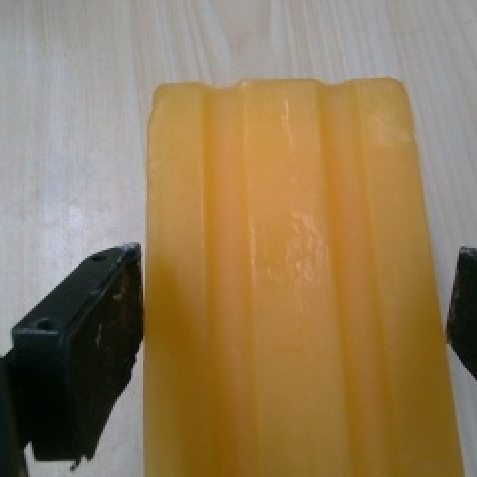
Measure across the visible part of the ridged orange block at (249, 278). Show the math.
Real span ≈ 6.7 cm
Endpoints: (148, 278), (434, 278)
Span in the image = 434 − 148 = 286 px
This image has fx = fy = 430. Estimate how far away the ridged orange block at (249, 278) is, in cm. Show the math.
Distance = focal length × real span / span in the image = 430 × 6.7 / 286 = 10.1 cm
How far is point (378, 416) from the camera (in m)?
0.10
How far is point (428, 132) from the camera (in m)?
0.21
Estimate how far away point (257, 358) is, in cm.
10.1
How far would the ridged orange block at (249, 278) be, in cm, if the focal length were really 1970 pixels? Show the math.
Distance = focal length × real span / span in the image = 1970 × 6.7 / 286 = 46.2 cm
